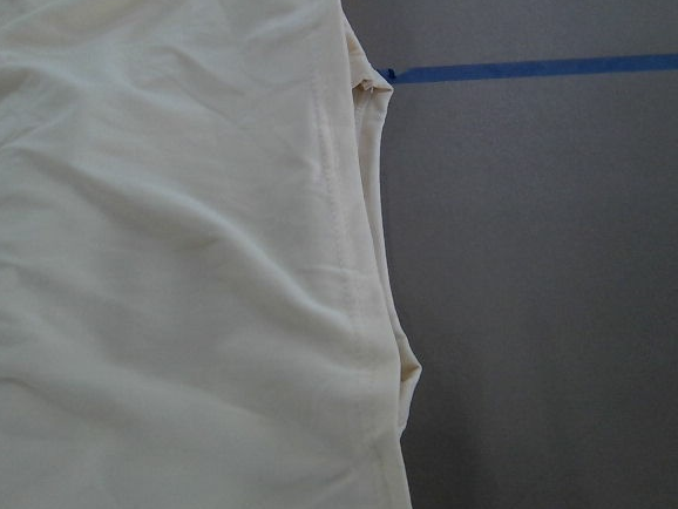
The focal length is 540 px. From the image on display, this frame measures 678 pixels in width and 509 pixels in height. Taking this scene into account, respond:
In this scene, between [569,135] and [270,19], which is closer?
[569,135]

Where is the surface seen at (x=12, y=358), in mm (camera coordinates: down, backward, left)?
(49, -253, 154)

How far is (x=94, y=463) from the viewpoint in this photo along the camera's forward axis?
236mm

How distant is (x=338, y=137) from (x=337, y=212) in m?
0.041

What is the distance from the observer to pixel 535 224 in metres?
0.265

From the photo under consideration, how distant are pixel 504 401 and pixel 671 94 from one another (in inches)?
7.26

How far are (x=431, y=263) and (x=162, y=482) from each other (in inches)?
6.15

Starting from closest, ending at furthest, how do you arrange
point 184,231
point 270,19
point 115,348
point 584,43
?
point 115,348
point 184,231
point 584,43
point 270,19

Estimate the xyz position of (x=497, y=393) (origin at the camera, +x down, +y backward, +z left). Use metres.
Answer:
(0.061, -0.239, -0.070)

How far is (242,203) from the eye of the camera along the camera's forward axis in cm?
28.2

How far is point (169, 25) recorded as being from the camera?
1.084ft

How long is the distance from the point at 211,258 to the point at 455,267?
0.120 metres

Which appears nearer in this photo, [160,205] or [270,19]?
[160,205]

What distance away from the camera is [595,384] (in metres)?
0.237

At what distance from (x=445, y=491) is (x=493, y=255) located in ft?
0.357

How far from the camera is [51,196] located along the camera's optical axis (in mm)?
284

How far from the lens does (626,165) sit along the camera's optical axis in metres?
0.272

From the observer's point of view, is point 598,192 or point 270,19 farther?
point 270,19

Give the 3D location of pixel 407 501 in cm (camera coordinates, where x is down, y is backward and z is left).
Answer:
(10.2, -22.4, -2.8)

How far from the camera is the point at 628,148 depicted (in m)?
0.275

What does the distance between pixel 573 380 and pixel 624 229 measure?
78mm

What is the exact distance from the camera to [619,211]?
0.865 feet

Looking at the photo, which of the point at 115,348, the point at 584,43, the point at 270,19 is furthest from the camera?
the point at 270,19
